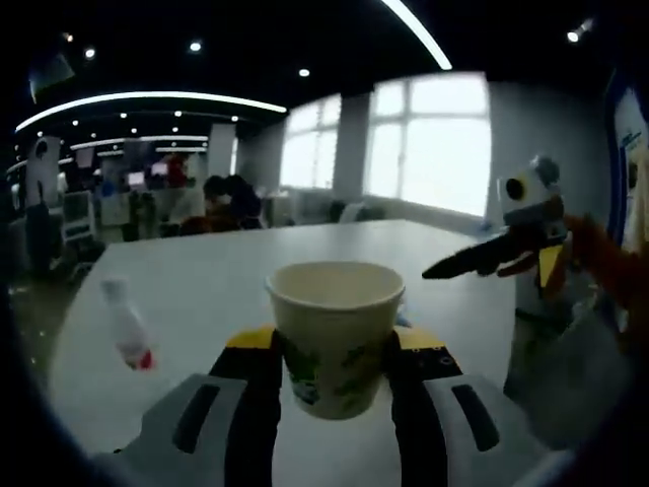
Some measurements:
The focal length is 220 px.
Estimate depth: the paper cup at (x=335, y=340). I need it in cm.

It's roughly 8.0 centimetres from the lens.

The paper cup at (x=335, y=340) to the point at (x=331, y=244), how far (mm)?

roughly 925 millimetres

